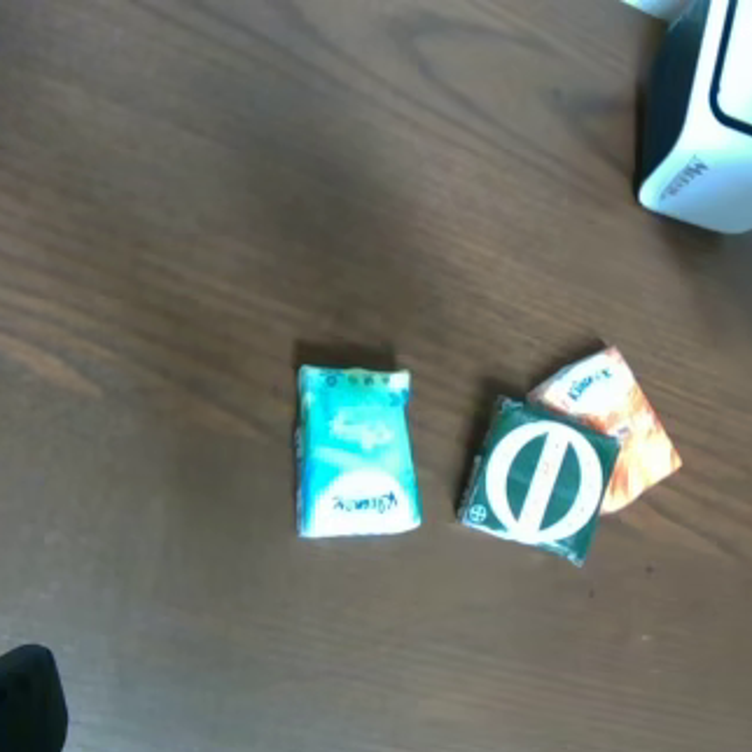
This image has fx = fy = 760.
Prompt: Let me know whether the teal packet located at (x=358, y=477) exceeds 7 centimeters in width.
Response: No.

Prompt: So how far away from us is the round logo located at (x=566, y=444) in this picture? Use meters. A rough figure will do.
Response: Around 0.36 meters.

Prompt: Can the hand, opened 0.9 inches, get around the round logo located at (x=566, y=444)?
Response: No.

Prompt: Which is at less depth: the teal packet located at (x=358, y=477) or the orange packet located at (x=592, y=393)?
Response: The teal packet.

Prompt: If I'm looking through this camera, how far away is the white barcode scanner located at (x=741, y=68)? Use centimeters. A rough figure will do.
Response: Around 42 centimeters.

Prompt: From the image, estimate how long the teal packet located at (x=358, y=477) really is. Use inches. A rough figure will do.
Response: Around 3 inches.

